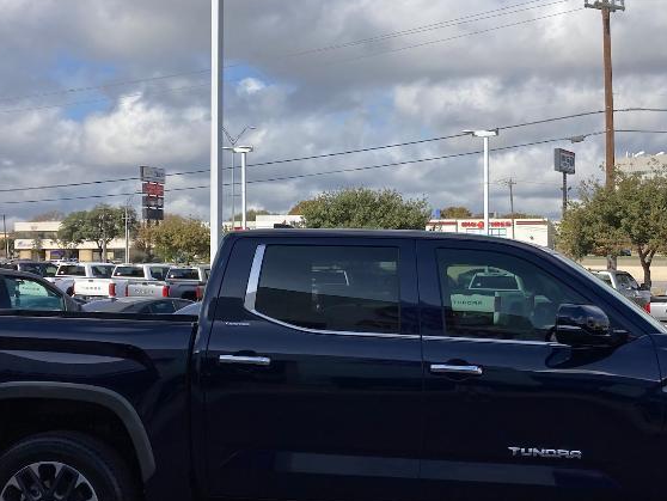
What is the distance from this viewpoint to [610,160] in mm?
38794

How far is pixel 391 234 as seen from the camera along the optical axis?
5.61 meters

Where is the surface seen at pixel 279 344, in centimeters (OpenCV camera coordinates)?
(-28, 49, 539)

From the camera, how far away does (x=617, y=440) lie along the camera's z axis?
16.5ft

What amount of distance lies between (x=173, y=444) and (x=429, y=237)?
5.64ft

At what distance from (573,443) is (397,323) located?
1070 millimetres

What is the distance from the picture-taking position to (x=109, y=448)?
5.66m

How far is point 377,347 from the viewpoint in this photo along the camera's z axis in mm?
5303

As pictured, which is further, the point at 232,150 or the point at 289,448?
the point at 232,150

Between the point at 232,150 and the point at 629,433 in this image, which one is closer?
the point at 629,433

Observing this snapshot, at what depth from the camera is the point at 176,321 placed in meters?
5.67

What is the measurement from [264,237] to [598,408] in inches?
79.7

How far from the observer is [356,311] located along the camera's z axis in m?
5.45

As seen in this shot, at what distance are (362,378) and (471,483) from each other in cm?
75

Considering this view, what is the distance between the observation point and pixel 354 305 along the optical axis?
5469 mm

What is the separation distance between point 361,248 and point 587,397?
1.43 meters

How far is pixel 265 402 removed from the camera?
534 centimetres

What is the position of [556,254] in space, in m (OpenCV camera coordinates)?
(1.22, 0.02, 5.60)

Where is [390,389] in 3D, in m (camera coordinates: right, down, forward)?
(0.29, 0.70, 5.22)

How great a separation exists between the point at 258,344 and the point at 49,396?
1133 mm
